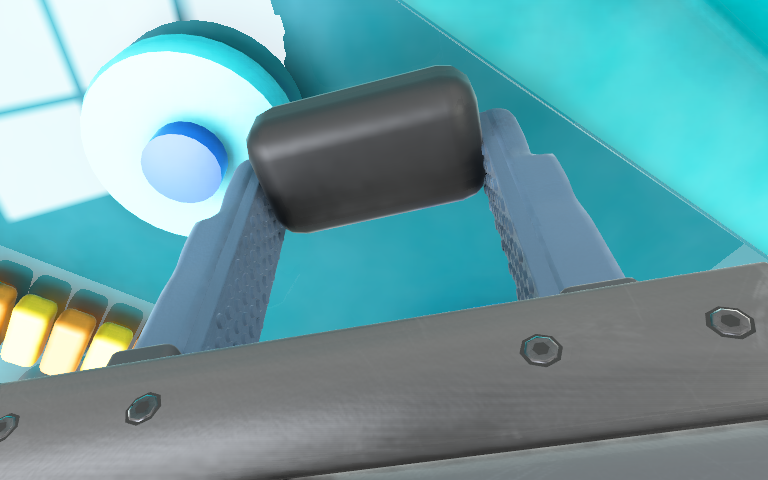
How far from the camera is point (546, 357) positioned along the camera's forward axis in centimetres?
5.8

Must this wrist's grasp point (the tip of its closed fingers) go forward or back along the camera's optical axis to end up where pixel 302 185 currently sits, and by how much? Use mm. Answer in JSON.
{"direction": "back", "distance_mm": 21}

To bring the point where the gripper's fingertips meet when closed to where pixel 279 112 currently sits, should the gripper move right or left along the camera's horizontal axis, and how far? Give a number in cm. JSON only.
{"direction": "left", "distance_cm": 2.4}

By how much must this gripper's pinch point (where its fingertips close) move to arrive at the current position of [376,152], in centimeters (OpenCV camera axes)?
(0.0, 0.1, -2.7)

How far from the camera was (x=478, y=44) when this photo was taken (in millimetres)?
183

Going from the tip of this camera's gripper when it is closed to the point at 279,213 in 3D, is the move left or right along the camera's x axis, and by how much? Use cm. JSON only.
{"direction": "left", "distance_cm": 2.6}

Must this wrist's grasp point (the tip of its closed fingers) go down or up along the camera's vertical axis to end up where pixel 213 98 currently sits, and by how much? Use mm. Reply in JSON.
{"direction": "up", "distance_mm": 24}

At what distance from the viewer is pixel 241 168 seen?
144 mm

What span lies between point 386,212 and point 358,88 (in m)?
0.033

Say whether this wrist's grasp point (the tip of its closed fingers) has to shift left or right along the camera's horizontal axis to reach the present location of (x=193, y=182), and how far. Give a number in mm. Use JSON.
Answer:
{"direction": "left", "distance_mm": 63}

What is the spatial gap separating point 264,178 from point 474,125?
54 mm

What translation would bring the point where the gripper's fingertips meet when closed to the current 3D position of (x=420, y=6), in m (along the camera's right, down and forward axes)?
(0.015, -0.058, 0.024)

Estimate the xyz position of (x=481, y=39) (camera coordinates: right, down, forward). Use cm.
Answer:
(3.5, -7.2, 18.2)

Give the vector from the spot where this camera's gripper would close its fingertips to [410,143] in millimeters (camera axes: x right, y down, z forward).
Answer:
(9, -1, -28)

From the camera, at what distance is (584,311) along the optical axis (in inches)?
2.45

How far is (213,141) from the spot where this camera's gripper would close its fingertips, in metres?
0.061

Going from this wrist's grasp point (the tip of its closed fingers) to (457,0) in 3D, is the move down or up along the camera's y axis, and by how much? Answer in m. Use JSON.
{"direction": "up", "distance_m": 0.060}

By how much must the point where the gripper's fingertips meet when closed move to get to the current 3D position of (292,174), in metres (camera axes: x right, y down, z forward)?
(-0.021, 0.006, -0.023)

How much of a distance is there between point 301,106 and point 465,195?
4.8 cm

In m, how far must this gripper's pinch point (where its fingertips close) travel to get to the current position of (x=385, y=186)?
0.023
